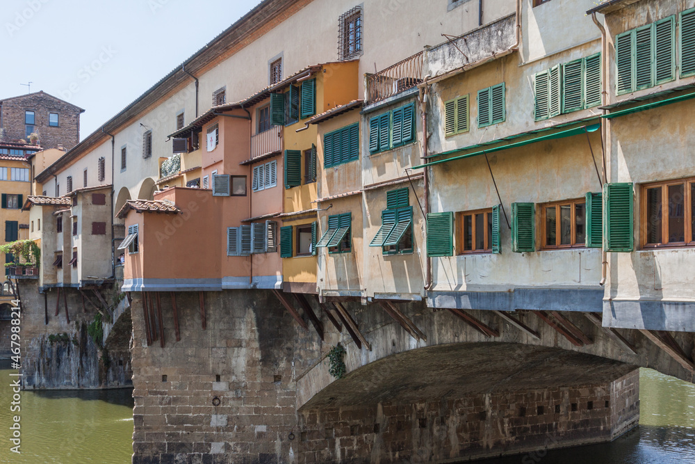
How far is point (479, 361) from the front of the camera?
1869 cm

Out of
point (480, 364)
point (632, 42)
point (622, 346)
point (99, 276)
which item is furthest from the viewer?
point (99, 276)

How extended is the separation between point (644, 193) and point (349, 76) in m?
10.2

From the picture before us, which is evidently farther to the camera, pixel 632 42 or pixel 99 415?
pixel 99 415

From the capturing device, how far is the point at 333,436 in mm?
20922

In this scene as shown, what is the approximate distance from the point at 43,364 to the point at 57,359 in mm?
898

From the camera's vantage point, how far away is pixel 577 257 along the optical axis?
10.9 metres

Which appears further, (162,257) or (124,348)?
(124,348)

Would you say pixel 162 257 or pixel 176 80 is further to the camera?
pixel 176 80

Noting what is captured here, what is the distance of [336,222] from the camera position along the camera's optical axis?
17.3m

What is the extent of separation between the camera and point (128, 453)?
26.9 meters

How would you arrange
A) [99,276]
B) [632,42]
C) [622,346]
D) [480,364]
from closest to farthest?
[632,42], [622,346], [480,364], [99,276]

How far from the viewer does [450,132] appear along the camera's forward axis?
13336mm

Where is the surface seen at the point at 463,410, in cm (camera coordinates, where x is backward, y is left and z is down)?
(-2372, -371, 570)

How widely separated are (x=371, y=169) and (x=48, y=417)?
25.0 metres

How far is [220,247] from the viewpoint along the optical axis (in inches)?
851

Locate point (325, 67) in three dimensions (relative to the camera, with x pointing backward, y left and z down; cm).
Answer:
(-1819, 54, -403)

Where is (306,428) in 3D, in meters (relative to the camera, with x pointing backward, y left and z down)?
(-20.64, 1.15, 5.46)

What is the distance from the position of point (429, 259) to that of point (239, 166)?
31.3ft

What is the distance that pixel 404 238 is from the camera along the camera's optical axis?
14766 millimetres

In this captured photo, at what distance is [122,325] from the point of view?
37438mm

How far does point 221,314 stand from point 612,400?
15.1 meters

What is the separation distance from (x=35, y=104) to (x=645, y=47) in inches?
2485
